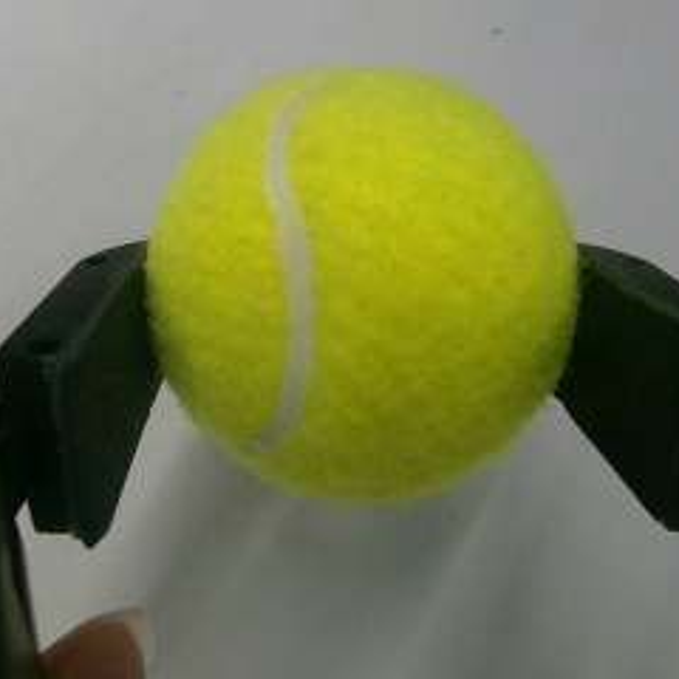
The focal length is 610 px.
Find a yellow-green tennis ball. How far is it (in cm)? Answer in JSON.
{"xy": [360, 261], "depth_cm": 8.1}
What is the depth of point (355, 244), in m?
0.081
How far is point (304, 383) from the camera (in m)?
0.086
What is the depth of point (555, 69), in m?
0.197
